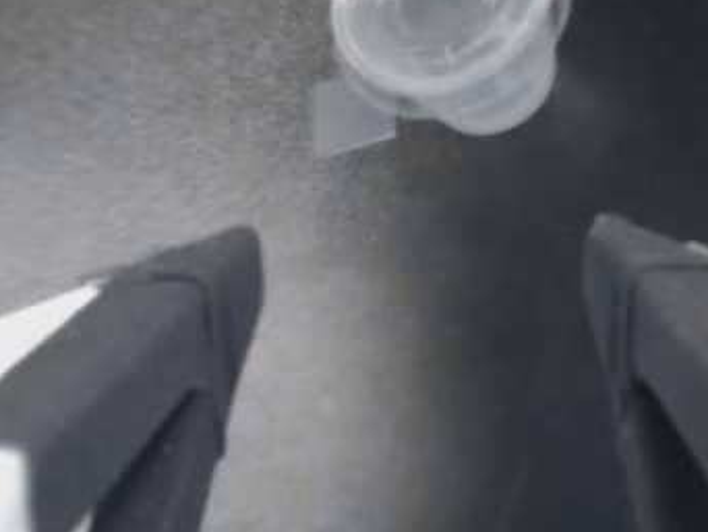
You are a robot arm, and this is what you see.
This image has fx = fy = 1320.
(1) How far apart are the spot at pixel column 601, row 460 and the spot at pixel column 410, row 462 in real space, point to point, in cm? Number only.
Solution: 3.5
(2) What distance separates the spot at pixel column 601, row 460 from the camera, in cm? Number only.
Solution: 22.9
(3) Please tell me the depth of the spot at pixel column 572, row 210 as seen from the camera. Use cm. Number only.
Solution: 24.9
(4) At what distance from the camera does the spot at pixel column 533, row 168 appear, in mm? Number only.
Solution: 255
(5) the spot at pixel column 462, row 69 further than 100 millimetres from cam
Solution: yes
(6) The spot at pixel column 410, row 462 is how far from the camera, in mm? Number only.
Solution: 242
